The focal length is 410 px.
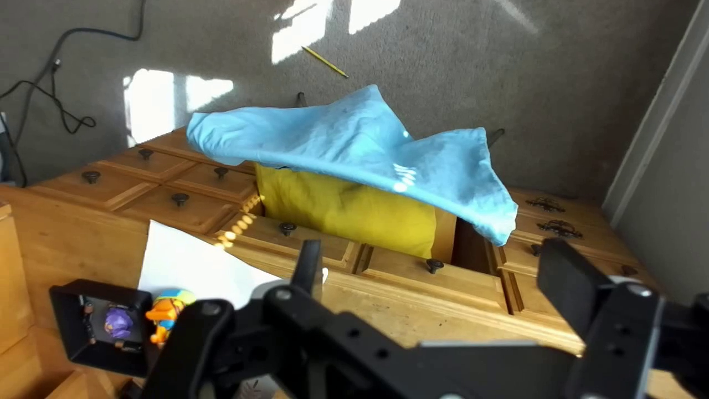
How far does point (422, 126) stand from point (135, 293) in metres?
0.908

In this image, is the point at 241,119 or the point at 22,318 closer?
the point at 241,119

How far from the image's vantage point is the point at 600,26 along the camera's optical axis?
3.568 feet

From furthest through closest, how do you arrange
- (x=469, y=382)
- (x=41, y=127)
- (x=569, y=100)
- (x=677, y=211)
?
1. (x=41, y=127)
2. (x=569, y=100)
3. (x=677, y=211)
4. (x=469, y=382)

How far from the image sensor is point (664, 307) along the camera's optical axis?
0.113 meters

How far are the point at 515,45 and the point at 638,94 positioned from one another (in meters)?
0.369

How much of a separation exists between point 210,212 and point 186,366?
2.373 feet

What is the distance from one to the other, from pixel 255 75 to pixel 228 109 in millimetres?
156

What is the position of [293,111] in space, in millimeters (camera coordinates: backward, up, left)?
(-679, 152, 107)

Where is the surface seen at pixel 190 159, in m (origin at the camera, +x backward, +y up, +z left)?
(-0.977, 0.103, 0.401)

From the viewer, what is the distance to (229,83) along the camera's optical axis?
133.2 cm

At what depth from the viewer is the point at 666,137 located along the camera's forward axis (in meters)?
1.050

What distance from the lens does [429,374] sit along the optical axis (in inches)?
2.99

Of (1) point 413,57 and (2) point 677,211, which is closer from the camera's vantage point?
(2) point 677,211

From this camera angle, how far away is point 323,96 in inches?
50.65

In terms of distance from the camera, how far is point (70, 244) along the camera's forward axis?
2.333 feet

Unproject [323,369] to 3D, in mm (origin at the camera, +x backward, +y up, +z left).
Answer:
(-95, -39, 8)

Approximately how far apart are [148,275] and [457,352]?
2.388 ft

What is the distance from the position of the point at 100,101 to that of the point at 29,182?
1.764ft

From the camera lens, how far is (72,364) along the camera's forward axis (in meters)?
0.820

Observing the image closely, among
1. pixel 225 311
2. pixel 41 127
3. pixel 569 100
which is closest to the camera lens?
pixel 225 311

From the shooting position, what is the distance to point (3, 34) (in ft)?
4.623
